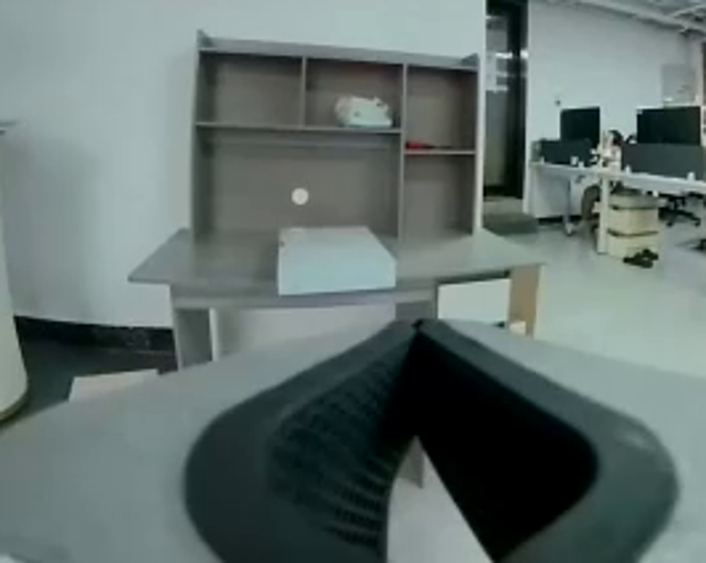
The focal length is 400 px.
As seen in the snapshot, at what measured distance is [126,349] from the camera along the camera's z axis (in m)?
1.394

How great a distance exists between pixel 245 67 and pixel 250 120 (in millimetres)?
168

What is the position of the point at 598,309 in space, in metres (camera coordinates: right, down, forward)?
(1.435, 0.250, 2.220)

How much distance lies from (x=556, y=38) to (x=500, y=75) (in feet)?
2.566

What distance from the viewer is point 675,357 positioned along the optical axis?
5.408ft

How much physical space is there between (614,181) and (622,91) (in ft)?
5.578

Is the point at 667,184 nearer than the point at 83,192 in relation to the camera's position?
No

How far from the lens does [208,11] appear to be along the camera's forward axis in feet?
3.387

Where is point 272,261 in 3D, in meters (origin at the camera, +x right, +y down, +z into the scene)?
(-0.198, -0.044, 1.014)

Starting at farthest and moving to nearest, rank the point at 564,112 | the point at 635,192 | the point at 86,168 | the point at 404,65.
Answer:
the point at 564,112, the point at 635,192, the point at 86,168, the point at 404,65

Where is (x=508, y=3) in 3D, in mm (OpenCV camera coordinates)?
(1614, -2832, 3285)

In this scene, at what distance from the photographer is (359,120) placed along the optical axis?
109.1 centimetres

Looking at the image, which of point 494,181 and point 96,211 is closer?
point 96,211

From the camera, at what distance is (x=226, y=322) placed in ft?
4.422

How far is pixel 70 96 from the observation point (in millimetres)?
1078

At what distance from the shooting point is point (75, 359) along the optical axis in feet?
4.230

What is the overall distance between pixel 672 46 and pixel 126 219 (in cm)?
591.7

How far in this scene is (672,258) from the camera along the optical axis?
2812 millimetres

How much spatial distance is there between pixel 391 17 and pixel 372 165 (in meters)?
0.506

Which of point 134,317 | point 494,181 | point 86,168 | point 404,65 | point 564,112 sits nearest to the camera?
point 404,65

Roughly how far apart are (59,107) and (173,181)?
452 millimetres

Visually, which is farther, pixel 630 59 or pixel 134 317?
pixel 630 59

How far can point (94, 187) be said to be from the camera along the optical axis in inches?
46.83
